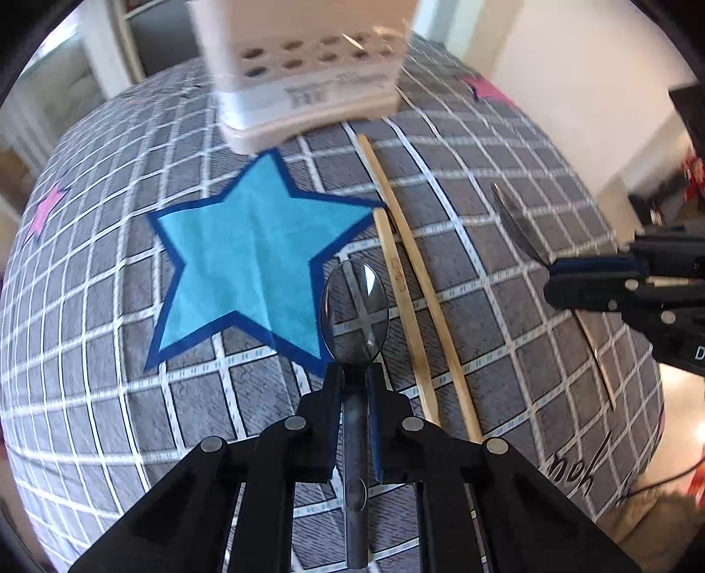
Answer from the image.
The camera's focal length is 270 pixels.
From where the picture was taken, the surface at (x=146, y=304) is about 13.1 cm away.
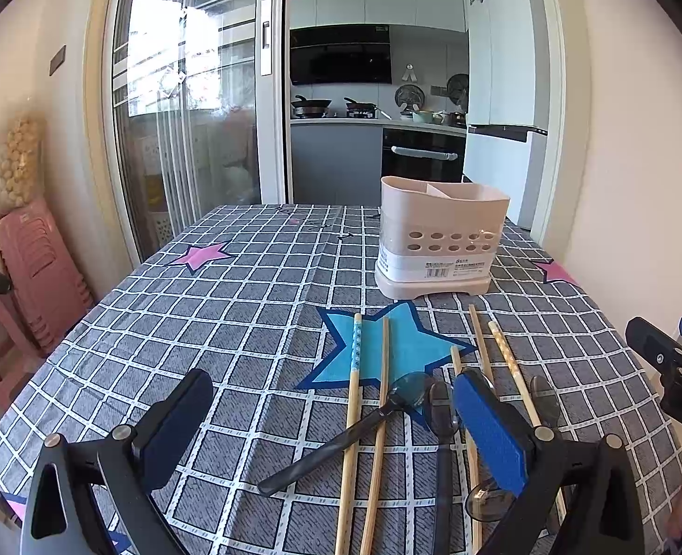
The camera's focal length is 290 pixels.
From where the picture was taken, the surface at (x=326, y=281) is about 37.0 cm away.
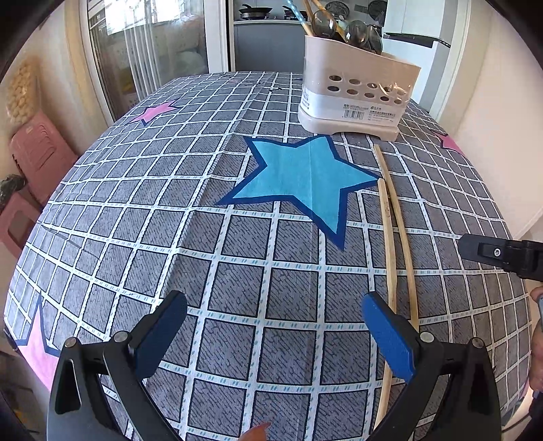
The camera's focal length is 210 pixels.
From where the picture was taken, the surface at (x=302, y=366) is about 10.9 cm away.
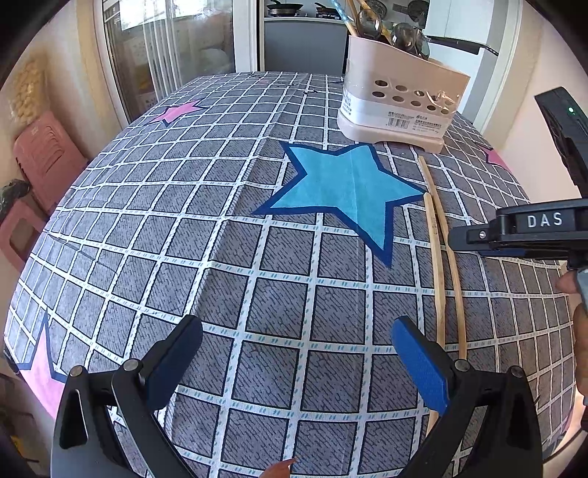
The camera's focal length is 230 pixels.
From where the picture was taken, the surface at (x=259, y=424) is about 9.7 cm away.
